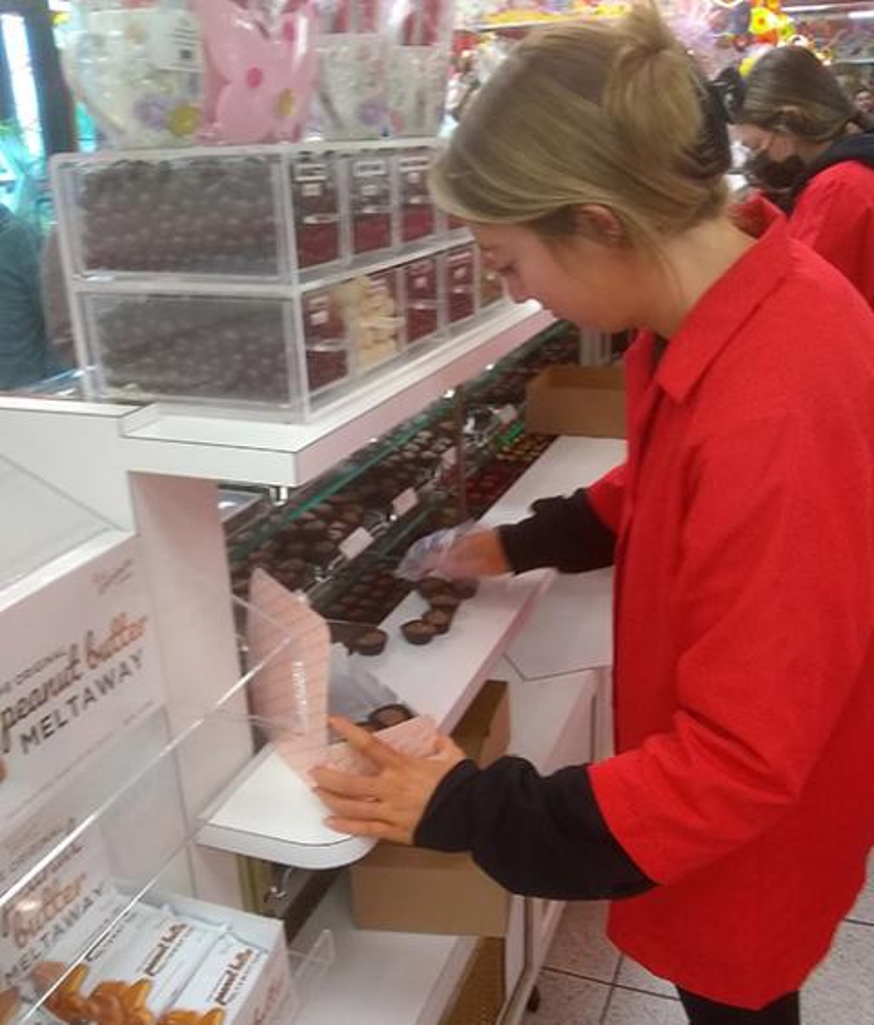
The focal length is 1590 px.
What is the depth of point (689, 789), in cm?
159.2
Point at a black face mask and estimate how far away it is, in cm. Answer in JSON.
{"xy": [774, 172], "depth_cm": 351.0}
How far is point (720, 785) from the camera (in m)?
1.579
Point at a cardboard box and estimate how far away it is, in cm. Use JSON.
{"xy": [432, 871], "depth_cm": 201.3}
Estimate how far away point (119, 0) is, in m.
1.632
